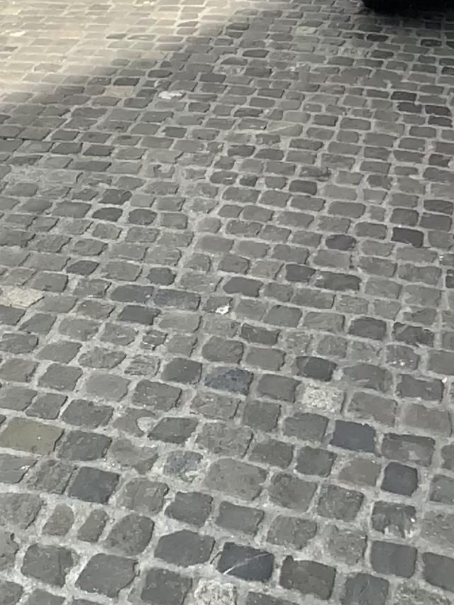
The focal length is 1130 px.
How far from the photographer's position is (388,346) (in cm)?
271

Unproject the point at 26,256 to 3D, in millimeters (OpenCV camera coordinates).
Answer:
(-545, -125, 3049)

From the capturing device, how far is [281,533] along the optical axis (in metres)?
2.13

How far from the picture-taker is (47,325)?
2738mm

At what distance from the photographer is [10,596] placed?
6.41 ft

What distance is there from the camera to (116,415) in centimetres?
242

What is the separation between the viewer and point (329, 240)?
318cm

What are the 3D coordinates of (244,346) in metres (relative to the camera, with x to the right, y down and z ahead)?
(0.04, 0.11, 2.68)

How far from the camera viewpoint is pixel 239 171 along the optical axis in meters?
3.56

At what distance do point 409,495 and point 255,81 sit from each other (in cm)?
238

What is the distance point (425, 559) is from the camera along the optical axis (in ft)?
6.88

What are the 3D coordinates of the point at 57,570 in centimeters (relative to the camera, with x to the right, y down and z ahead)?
(-30, 48, 202)

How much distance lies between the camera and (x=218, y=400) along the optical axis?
248cm
